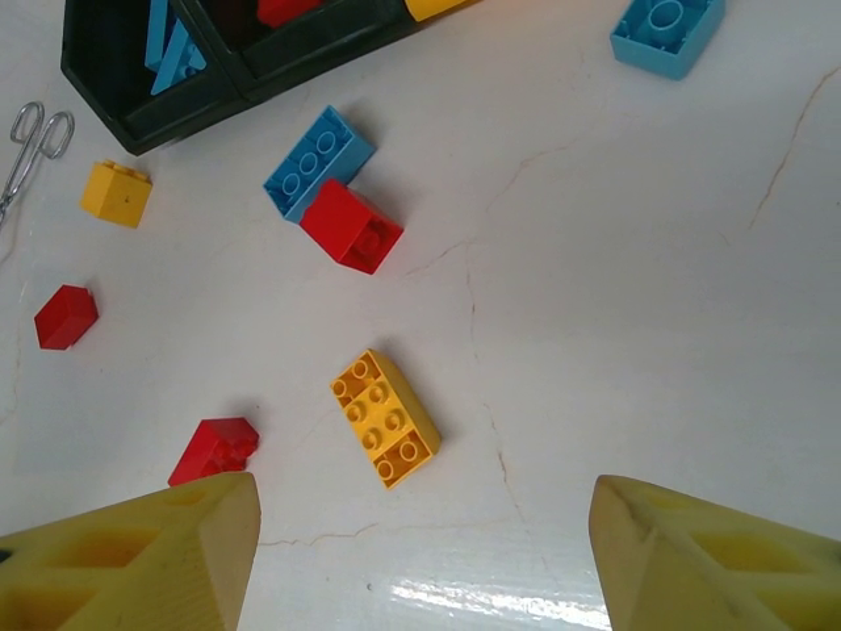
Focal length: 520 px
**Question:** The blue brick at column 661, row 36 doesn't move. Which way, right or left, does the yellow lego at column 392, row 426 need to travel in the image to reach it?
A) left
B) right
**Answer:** B) right

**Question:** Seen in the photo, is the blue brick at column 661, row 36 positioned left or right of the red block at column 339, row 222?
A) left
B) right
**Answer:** B) right

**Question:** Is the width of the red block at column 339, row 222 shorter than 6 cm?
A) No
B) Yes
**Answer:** B) Yes

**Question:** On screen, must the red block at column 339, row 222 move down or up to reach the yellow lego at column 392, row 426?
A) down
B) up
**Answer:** A) down

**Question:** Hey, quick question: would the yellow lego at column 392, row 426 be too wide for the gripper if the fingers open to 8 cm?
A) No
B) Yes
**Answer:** A) No

